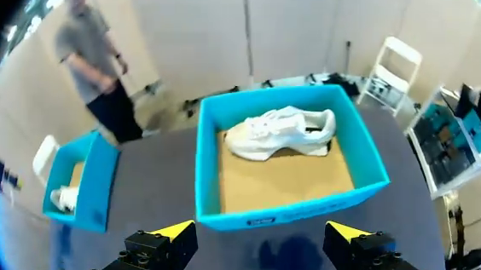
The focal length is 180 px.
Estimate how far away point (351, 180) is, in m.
0.443
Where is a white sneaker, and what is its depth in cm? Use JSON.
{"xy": [304, 132], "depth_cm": 40.6}
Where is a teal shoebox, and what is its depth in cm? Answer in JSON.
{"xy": [225, 111], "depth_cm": 47.0}
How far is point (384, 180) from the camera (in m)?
0.303
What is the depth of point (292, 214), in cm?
32.7
